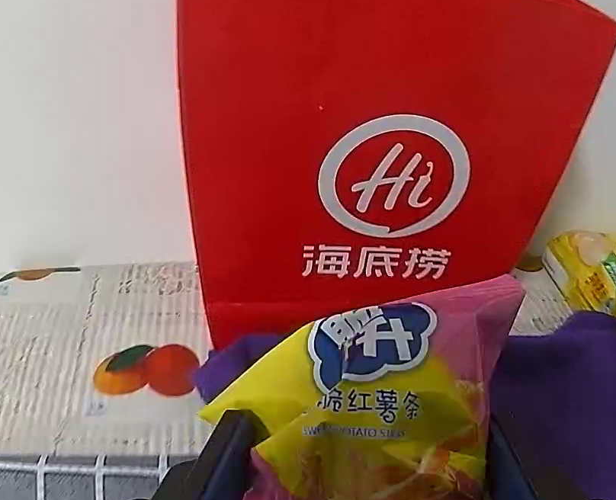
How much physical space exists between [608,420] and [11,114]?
52.6cm

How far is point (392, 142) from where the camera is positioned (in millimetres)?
234

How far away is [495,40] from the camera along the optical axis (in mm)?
197

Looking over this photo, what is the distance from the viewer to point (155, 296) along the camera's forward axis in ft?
1.263

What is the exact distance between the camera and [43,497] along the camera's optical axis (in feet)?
0.763

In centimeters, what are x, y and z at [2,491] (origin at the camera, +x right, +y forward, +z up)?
(-20.9, 22.9, -14.8)

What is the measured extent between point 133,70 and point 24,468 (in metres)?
0.282

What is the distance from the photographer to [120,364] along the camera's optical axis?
328 millimetres

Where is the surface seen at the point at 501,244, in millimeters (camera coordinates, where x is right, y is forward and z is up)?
(129, 296, 6)

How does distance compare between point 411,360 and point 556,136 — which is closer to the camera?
point 411,360

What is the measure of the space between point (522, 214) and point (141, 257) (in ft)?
1.055

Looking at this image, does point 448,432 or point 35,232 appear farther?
point 35,232

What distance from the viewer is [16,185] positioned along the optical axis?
342 mm

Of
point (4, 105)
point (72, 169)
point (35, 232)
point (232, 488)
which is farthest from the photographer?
point (35, 232)

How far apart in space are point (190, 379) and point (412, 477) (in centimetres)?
26.5

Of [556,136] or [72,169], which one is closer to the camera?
[556,136]

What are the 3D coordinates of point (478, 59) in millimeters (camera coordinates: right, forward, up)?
(80, 203, 95)

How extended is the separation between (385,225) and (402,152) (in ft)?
0.174

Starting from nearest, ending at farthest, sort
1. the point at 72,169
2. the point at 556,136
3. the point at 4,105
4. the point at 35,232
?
1. the point at 556,136
2. the point at 4,105
3. the point at 72,169
4. the point at 35,232

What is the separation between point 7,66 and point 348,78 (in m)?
0.262

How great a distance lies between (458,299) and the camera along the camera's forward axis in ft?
0.370

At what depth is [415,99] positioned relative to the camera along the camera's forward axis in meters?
0.218

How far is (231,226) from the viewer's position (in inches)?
10.60
